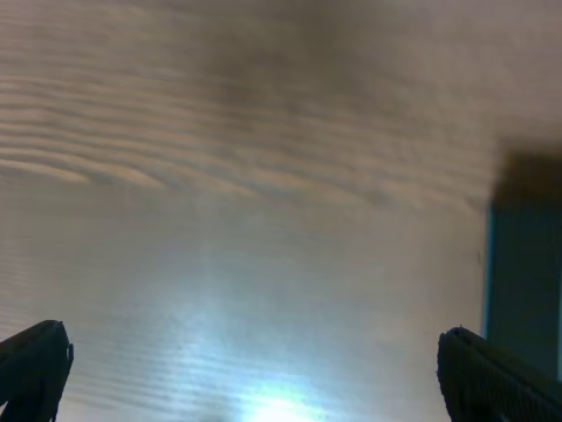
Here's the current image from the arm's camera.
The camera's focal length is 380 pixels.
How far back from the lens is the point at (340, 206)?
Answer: 30.6 cm.
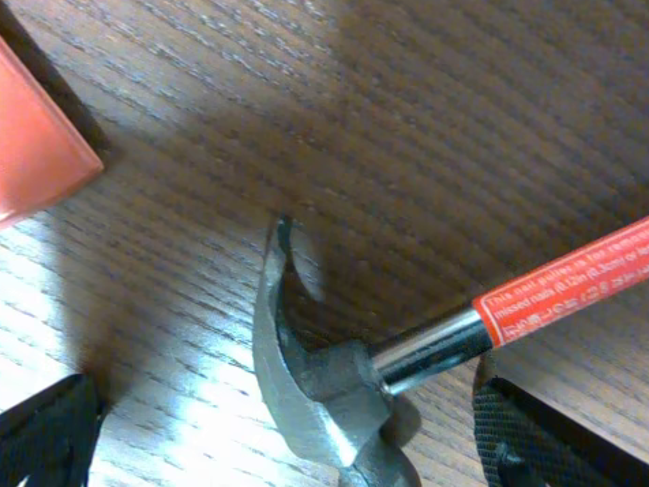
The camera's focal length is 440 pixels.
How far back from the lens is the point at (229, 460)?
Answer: 10.2 cm.
